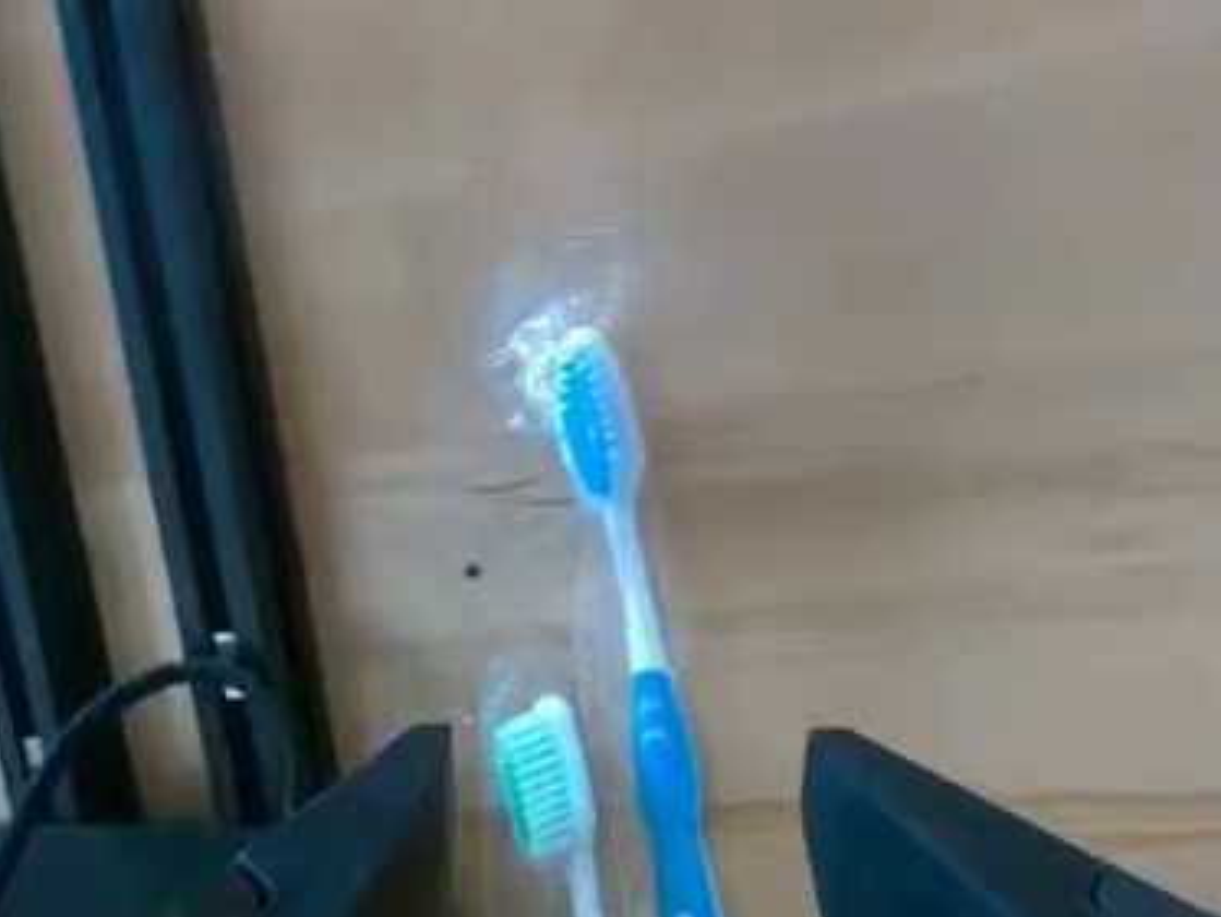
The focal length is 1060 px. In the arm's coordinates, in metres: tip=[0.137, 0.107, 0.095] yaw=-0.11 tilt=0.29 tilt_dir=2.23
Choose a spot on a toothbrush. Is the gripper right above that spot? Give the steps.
Toothbrush: pixel (584, 391)
Going straight down, the gripper lands at: (683, 625)
Offset right in the picture ≈ -0.018 m
Offset up in the picture ≈ 0.045 m
Picture right, in the arm's axes = (cos(yaw), sin(yaw)) = (cos(-0.11), sin(-0.11)) = (0.994, -0.110)
Picture up, in the arm's axes = (-sin(yaw), cos(yaw)) = (0.110, 0.994)
Move = offset right × picture right + offset up × picture up = -0.018 × (0.994, -0.110) + 0.045 × (0.110, 0.994) = (-0.013, 0.047) m
Goal = tip + move = (0.137, 0.107) + (-0.013, 0.047) = (0.124, 0.154) m
Distance to move = √((-0.013)² + 0.047²) = 0.049 m
Lined up (within 0.02 m)? 0.049 ≥ 0.02, so no
